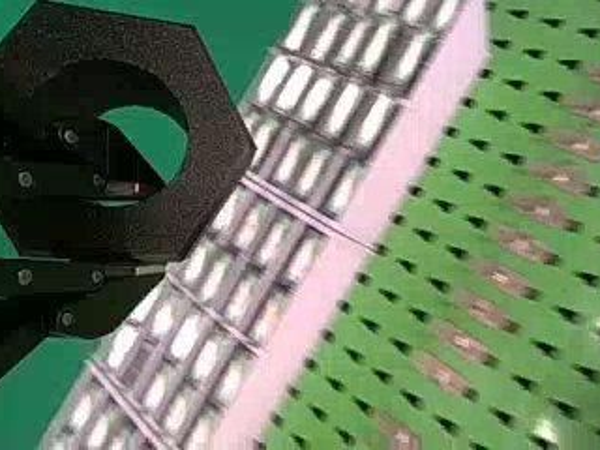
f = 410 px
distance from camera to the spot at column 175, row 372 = 51.0 cm
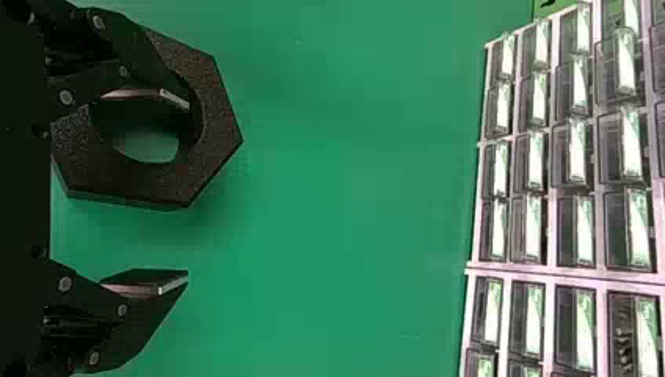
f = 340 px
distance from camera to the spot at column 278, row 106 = 27.0 cm
